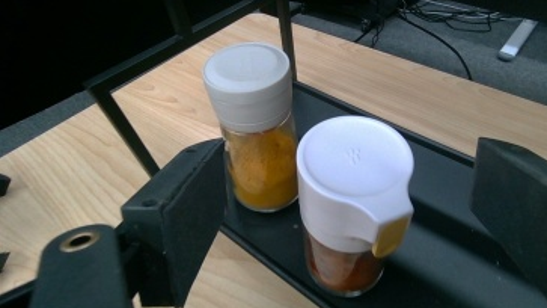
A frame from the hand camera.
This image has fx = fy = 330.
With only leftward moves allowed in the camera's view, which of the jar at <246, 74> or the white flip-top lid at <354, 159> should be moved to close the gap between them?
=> The white flip-top lid.
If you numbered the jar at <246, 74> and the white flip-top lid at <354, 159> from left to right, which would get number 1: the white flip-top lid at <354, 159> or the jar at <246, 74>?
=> The jar.
